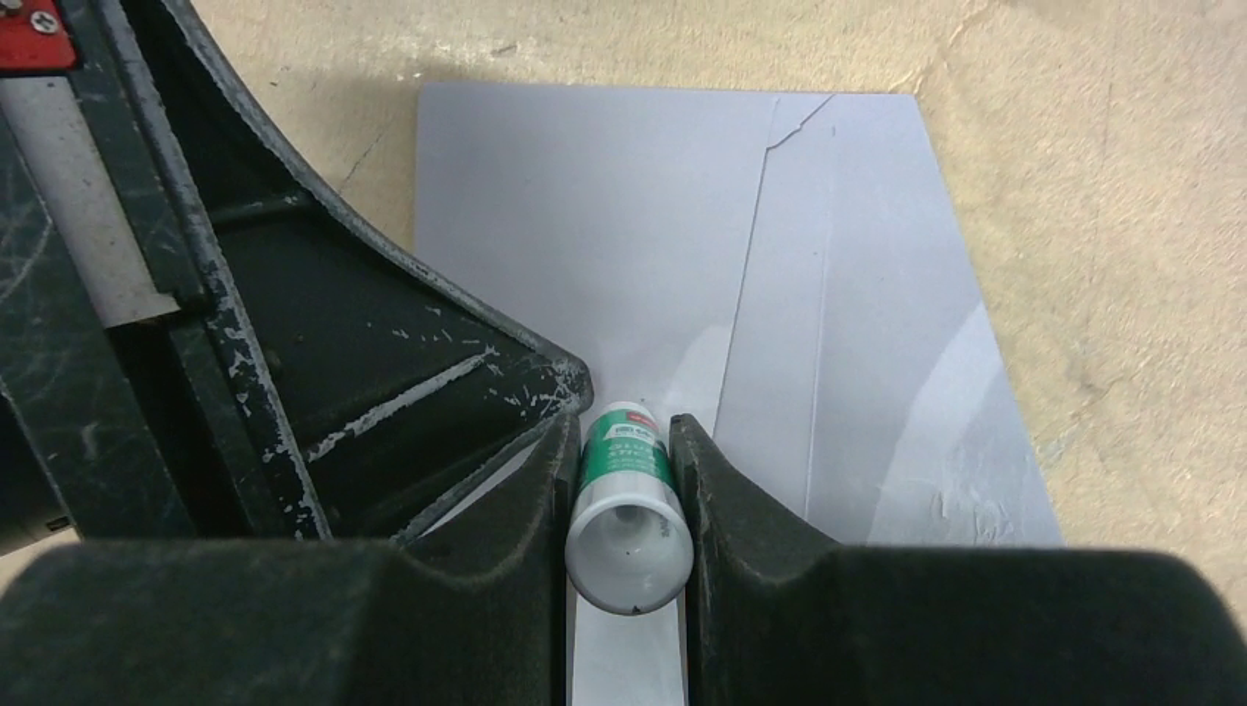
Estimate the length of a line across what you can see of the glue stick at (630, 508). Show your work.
Physical span ≈ 1.7 cm
Edges: (574, 508), (680, 508)
Span in the image = 680 − 574 = 106 px
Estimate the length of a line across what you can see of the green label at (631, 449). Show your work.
Physical span ≈ 1.6 cm
Edges: (586, 449), (663, 449)
Span in the image = 663 − 586 = 77 px
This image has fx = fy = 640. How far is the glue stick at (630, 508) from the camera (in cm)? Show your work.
Depth = focal length × physical span ÷ span in the image = 640 × 1.7 ÷ 106 = 10.3 cm
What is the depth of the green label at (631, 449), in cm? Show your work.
Depth = focal length × physical span ÷ span in the image = 640 × 1.6 ÷ 77 = 13.3 cm
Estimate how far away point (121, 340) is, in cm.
7.9
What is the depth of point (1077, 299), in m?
0.16
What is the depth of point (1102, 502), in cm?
16.6
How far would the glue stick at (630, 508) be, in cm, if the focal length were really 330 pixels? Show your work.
Depth = focal length × physical span ÷ span in the image = 330 × 1.7 ÷ 106 = 5.3 cm
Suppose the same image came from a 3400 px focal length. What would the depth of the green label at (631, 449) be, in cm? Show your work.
Depth = focal length × physical span ÷ span in the image = 3400 × 1.6 ÷ 77 = 70.6 cm
